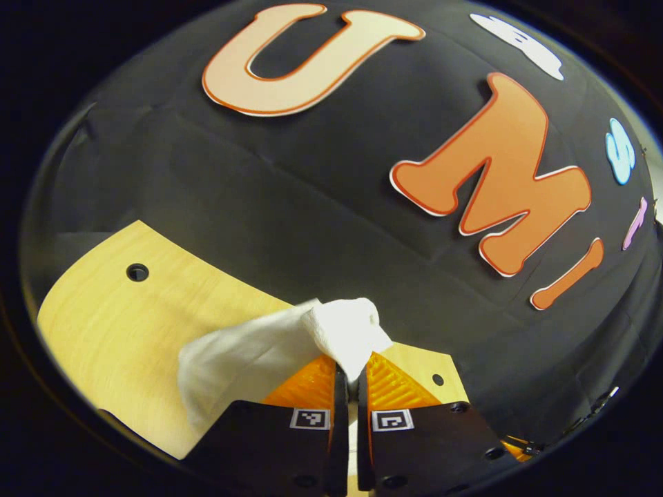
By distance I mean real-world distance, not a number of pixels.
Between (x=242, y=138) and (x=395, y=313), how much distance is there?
1.707ft

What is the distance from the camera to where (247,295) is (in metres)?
0.492

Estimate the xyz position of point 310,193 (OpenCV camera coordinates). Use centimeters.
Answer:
(-3.4, -9.9, 34.0)

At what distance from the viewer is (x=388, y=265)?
0.406 m

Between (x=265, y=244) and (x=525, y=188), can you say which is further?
(x=265, y=244)

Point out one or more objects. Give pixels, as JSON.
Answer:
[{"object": "wooden table", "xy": [117, 331]}]

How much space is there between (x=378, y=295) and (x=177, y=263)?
0.479 m

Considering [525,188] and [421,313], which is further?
[421,313]

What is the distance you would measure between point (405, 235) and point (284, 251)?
22.9cm

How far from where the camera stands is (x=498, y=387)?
40.6 centimetres

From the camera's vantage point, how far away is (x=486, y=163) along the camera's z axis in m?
0.241

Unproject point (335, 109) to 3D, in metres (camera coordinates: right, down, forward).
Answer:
(0.000, -0.216, 0.246)

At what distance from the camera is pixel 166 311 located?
0.327m

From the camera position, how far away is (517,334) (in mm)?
465

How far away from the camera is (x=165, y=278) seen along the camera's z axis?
0.386 m

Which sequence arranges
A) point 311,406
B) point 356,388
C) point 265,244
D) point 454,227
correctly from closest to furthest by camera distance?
point 311,406 < point 356,388 < point 454,227 < point 265,244

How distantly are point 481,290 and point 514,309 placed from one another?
0.590ft

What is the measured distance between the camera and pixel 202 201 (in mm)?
374
